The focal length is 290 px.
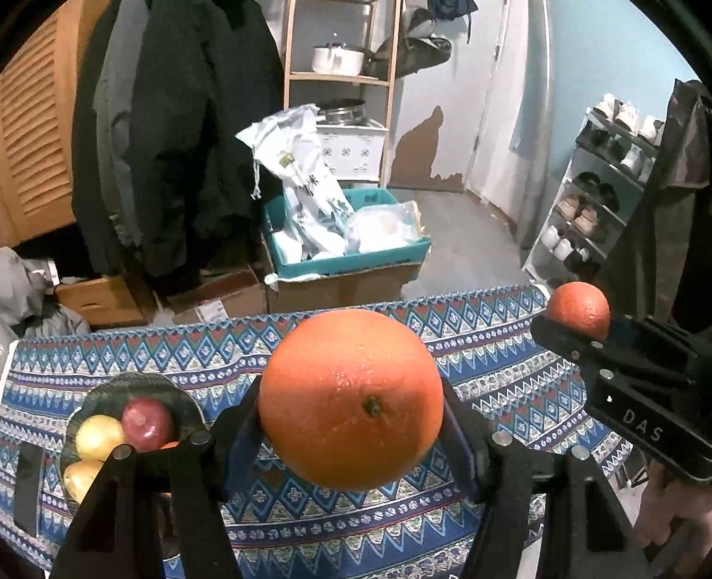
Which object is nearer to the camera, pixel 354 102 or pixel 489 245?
pixel 354 102

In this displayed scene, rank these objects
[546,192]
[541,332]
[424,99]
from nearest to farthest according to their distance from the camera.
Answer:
[541,332], [546,192], [424,99]

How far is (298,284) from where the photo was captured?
1.911ft

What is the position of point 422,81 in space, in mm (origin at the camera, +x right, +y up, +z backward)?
(380, 1187, -1300)

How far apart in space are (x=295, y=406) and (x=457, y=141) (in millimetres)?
1969

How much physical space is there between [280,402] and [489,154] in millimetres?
2015

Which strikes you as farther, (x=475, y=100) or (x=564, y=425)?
(x=475, y=100)

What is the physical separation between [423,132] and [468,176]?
1.630ft

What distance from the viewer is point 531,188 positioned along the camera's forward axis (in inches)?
51.11

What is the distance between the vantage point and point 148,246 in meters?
0.48

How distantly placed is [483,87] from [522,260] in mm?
1118

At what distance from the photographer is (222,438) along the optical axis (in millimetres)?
70

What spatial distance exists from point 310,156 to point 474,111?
4.876 ft

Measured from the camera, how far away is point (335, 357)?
0.08 m

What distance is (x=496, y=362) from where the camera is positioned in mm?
417

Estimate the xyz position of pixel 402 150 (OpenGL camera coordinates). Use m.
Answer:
(0.288, 0.847, -1.609)

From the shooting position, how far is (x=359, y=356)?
0.261 ft

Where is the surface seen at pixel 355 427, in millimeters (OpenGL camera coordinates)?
(0, -37, -71)

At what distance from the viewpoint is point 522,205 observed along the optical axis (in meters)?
1.39

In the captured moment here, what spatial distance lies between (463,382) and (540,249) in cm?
109.8

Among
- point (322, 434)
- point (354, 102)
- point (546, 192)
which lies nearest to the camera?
point (322, 434)

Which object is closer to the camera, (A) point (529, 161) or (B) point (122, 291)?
(B) point (122, 291)

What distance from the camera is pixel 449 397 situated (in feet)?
0.30
